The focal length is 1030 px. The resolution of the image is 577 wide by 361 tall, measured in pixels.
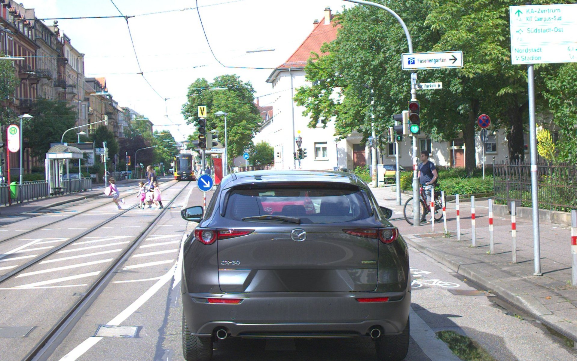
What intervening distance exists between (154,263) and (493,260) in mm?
5340

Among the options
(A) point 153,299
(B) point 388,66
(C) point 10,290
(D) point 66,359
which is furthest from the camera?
(B) point 388,66

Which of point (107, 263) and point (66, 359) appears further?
point (107, 263)

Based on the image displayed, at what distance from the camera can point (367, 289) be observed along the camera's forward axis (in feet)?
24.4

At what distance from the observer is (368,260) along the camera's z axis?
24.7 feet

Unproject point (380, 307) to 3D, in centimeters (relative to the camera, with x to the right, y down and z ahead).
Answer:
(68, 94, 746)

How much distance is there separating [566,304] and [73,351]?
219 inches

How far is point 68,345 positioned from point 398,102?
37.7m

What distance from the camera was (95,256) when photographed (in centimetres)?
1806

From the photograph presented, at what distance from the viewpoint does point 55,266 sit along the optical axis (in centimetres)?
1628

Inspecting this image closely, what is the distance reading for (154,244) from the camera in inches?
809

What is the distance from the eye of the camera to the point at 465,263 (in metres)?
15.8

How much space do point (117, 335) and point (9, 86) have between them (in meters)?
61.5

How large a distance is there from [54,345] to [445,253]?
1000 cm

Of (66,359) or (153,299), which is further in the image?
(153,299)

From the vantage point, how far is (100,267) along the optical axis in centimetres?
1595

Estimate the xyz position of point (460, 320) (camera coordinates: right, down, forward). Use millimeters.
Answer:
(1808, 1482, 10726)

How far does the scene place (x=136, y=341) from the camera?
932 centimetres

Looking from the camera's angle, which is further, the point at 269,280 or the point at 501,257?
the point at 501,257

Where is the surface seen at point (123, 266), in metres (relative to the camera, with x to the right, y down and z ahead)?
(-2.52, 1.37, 15.91)

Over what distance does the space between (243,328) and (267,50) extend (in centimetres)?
5313

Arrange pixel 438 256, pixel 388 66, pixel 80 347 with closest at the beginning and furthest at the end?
pixel 80 347 < pixel 438 256 < pixel 388 66

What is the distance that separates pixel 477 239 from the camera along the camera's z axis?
64.6ft
